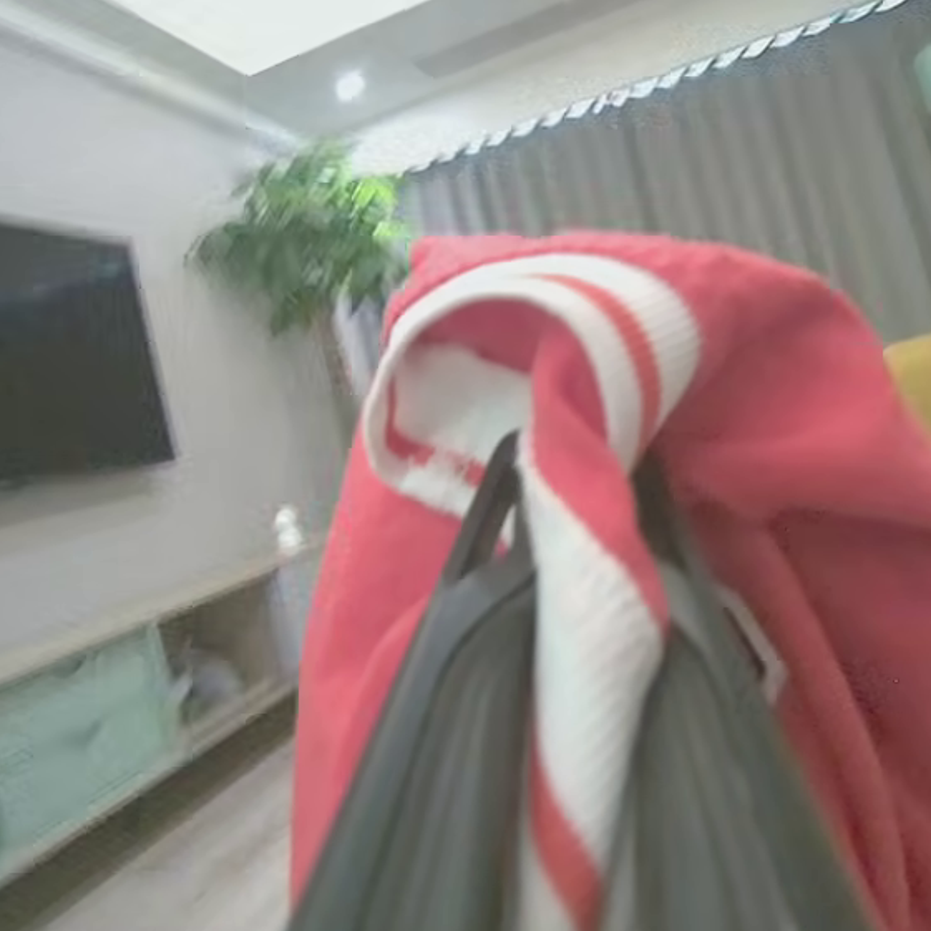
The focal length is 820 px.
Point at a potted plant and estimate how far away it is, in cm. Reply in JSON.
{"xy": [309, 249], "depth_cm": 299.8}
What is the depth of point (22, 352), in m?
2.067
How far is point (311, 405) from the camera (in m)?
3.376
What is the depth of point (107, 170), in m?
2.645
